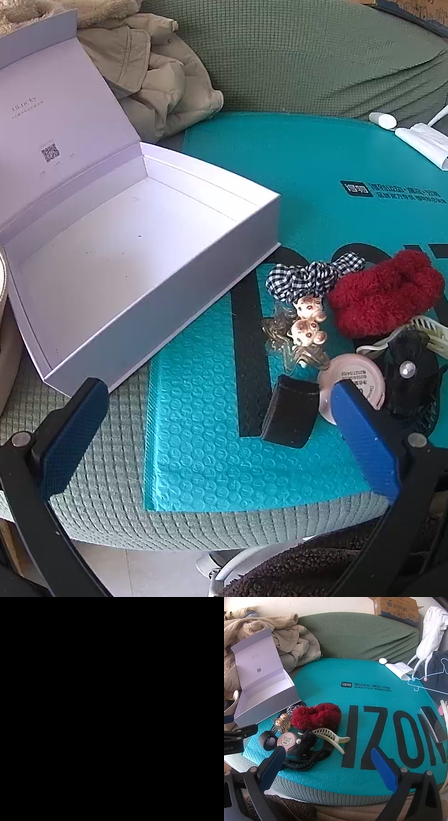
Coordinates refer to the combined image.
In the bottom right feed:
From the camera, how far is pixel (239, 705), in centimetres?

26.3 cm.

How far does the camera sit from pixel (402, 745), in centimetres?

20.3 cm.

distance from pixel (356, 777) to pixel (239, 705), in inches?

16.8 in.

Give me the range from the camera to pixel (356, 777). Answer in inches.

6.4 in.

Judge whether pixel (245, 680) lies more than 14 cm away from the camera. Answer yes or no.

Yes.

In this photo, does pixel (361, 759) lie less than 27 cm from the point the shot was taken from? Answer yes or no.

Yes.

